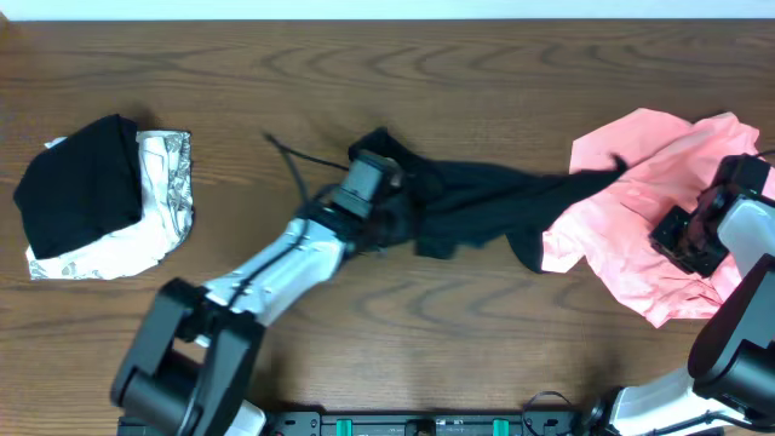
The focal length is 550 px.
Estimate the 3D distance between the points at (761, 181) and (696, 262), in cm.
15.5
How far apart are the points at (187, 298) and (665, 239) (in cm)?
68.7
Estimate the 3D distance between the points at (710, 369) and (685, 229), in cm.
35.9
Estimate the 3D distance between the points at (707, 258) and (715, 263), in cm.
1.2
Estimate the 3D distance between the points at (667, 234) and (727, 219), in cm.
18.9
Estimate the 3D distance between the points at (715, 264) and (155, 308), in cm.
75.5
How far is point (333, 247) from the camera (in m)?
0.594
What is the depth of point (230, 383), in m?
0.437
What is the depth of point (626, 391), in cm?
68.1
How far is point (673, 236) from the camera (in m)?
0.814
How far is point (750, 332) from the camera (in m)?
0.462
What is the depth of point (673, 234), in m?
0.816
